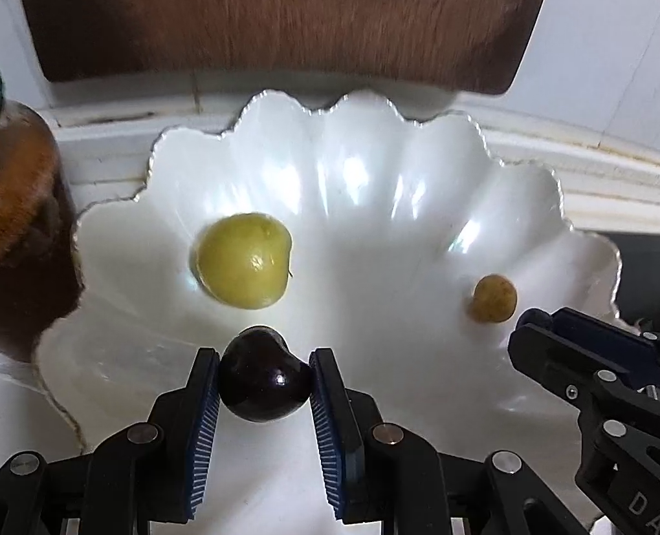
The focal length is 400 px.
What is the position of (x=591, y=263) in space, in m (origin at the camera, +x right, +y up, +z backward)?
(0.155, 0.001, -0.196)

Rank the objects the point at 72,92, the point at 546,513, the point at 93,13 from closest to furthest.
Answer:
the point at 546,513, the point at 93,13, the point at 72,92

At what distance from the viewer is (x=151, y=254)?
0.570 ft

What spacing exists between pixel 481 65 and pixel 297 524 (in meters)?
0.244

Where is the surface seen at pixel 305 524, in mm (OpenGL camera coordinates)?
(-6, -113, -149)

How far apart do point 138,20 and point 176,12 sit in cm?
2.0

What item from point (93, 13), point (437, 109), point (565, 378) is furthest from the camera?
point (437, 109)

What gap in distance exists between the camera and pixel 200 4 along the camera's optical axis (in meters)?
0.147

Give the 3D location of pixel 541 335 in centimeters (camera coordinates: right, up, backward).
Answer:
(7.9, -2.5, -13.1)

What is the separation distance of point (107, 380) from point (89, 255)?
0.176ft

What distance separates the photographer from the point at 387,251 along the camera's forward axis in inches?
9.48

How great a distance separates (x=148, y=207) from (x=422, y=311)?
15.6 cm

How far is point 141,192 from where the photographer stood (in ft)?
0.558

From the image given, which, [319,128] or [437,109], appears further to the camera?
[437,109]

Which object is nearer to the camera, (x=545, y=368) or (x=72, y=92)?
(x=545, y=368)

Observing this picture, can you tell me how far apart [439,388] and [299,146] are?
0.156m

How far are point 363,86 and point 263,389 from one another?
7.67 inches

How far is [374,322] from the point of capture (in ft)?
0.705

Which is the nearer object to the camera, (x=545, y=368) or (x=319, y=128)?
(x=545, y=368)

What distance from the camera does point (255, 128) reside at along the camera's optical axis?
0.208 meters

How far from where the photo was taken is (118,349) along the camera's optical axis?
5.87 inches

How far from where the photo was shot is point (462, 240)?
24.4 cm

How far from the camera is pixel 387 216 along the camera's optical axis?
0.815ft
